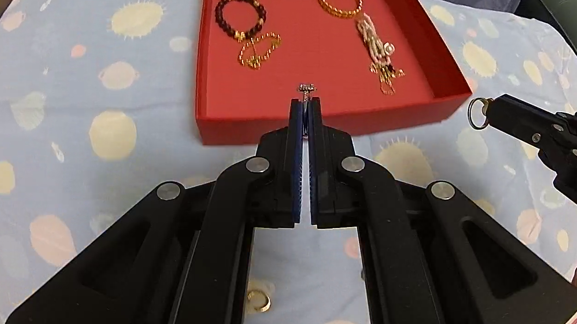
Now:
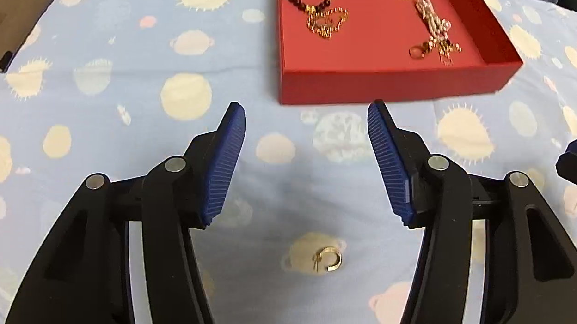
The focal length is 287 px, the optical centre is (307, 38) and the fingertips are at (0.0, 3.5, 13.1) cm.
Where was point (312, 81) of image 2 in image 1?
[233, 124]
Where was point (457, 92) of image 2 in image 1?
[397, 125]
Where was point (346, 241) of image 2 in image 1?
[274, 284]
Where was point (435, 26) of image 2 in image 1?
[377, 50]
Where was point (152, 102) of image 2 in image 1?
[81, 140]
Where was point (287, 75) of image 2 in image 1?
[204, 122]
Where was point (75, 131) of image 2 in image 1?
[17, 168]
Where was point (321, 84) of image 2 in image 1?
[239, 129]
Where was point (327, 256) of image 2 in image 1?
[255, 298]
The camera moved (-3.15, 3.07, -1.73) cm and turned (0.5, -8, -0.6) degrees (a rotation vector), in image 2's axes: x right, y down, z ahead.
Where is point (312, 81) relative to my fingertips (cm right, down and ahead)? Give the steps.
Match in image 1: (233, 124)
Lens distortion: too large to triangulate
Depth ≈ 20.7 cm
Right of the camera = (x - centre x) × depth / focal length = (312 - 307) × 20.7 / 287 = 0.4 cm
Down from the camera = (y - centre y) × depth / focal length = (81 - 38) × 20.7 / 287 = 3.1 cm
Offset = (right, down, depth) - fingertips = (0.4, 3.1, 20.7) - (0.0, 3.5, 13.1) = (0.4, -0.4, 7.6) cm
Between the fingers? no
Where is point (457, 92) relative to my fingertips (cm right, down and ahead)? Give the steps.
Match in image 1: (397, 125)
Lens distortion: noticeable, but triangulation still works here
Without the rotation = (397, 125) rotated by (-0.5, 8, 0.6) degrees = (443, 134)
Shift in y = 134 - 92 = 42 px
Pixels from centre = 134 - 38 = 96 px
Depth = (focal length × move down - pixels from centre × move ahead) / shift = (287 × 3.07 - 96 × (-1.73)) / 42 = (881.09 - (-166.08)) / 42 = 1047.17 / 42 = 24.9 cm
Right of the camera ≈ 14.5 cm
Down from the camera ≈ 5.3 cm
Offset = (right, down, depth) - fingertips = (14.5, 5.3, 24.9) - (0.0, 3.5, 13.1) = (14.5, 1.8, 11.8) cm
Between the fingers? no
